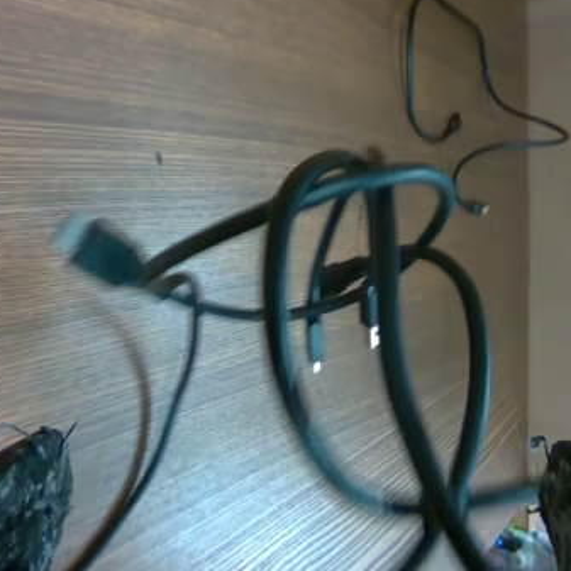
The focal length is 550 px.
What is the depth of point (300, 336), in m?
0.424
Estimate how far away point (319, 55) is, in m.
0.429
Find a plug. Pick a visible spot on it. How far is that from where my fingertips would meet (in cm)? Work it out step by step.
Where the fingertips would meet: pixel (309, 461), depth ≈ 9.5 cm
Plug: pixel (94, 246), depth ≈ 29.0 cm
Ahead = object depth − fingertip depth = 29.0 − 9.5 = 19.5 cm
Right of the fingertips ≈ -11.6 cm
Down from the fingertips ≈ -4.5 cm
Total distance = √(ahead² + right² + down²) = √(19.5² + (-11.6)² + (-4.5)²) = 23.1 cm
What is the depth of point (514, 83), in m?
0.768
